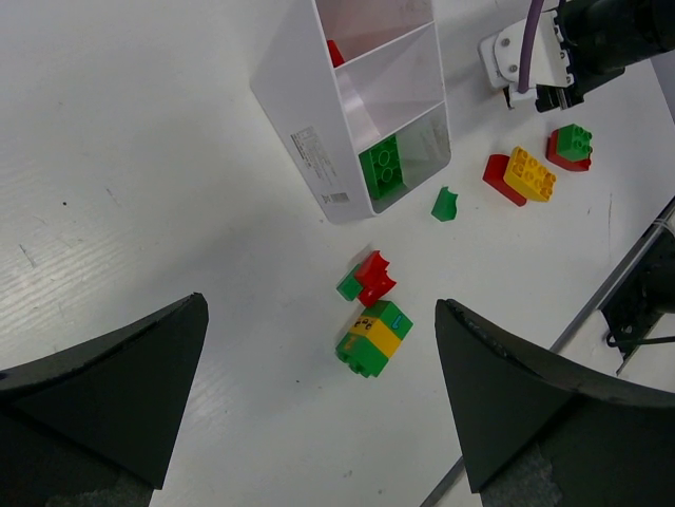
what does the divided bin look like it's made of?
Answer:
It looks like smooth white plastic.
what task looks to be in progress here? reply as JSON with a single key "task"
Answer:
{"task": "sorting toy bricks into a compartment bin"}
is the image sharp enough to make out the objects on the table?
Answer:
Yes, the objects on the table are clear enough to make out, though the lighting is a bit dull.
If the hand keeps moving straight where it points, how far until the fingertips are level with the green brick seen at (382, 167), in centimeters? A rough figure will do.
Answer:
20cm
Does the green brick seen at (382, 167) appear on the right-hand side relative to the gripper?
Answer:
yes
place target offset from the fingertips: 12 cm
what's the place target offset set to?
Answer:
12 cm
